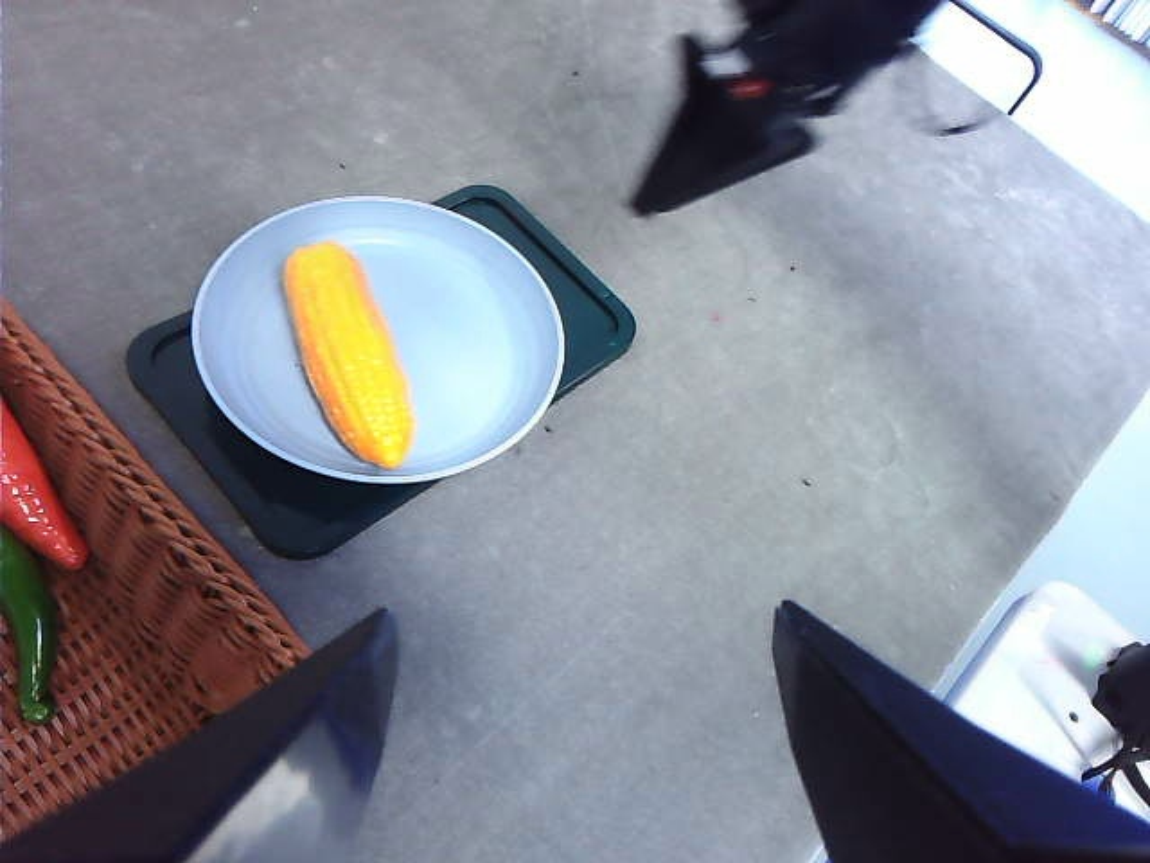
If an object sitting exactly at the photo's centre swapped places with the red pepper located at [33, 513], which way would that object move, right or left?
=> Left
Scanning the picture right to left like Arabic text, which would you reach first, the red pepper located at [33, 513] or the corn?
=> The corn
Would the corn mostly fit inside a crop of the image's left half?
=> Yes
Hit the brown wicker basket located at [169, 630] from its left side, as seen in the image: would it move toward the picture's middle?
=> Yes
